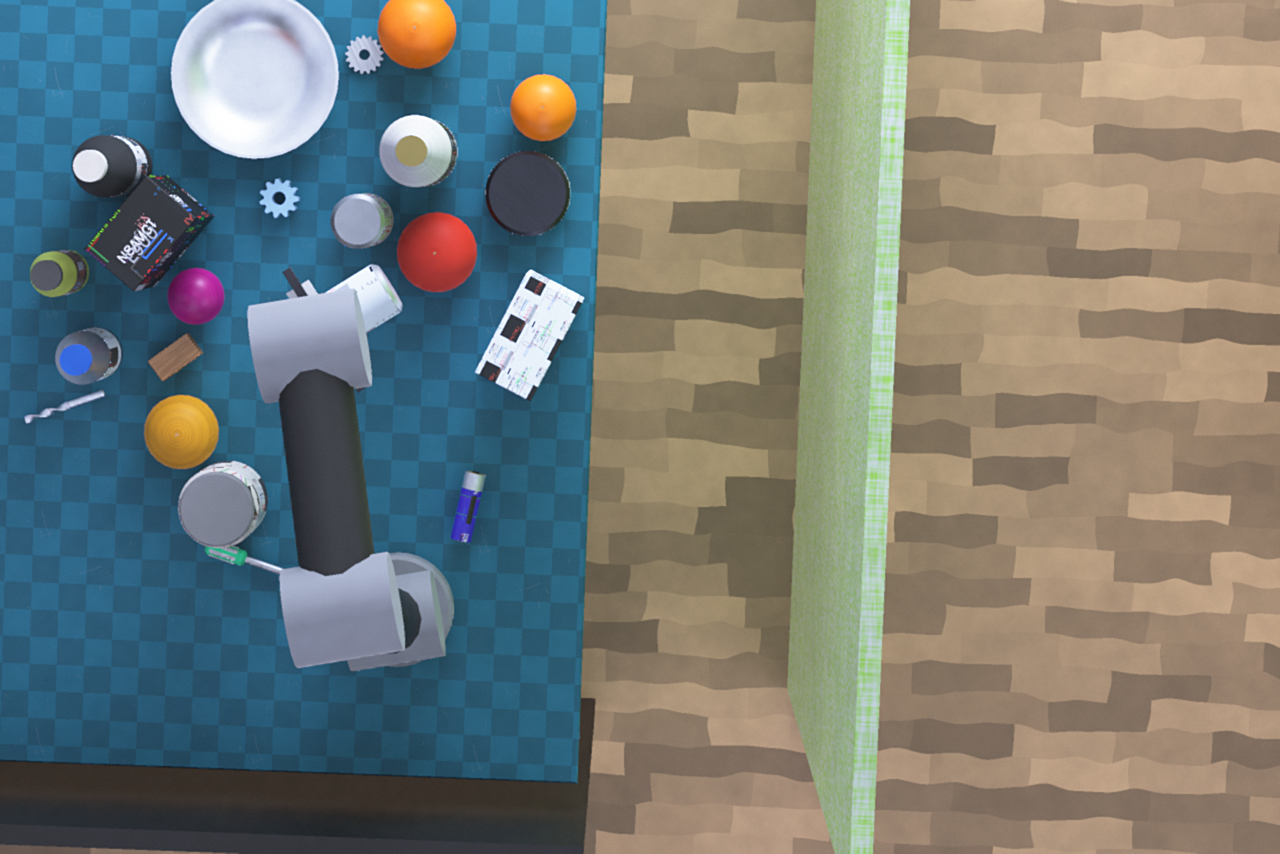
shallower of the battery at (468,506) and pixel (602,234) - The battery at (468,506).
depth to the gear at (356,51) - 3.75 m.
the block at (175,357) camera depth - 3.76 m.
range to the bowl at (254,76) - 3.76 m.
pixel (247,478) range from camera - 3.70 m.
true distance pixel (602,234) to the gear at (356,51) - 0.91 m.
